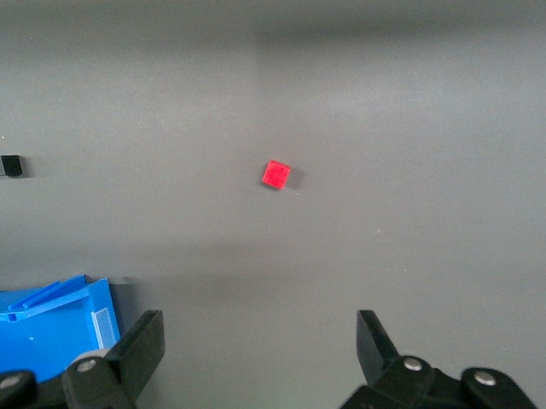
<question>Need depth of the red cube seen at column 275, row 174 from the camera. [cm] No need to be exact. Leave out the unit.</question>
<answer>55</answer>
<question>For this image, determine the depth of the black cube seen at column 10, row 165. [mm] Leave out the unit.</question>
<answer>586</answer>
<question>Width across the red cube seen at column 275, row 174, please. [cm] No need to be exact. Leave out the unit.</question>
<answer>4</answer>
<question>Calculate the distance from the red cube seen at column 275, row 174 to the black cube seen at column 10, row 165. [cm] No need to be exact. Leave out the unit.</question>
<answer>48</answer>
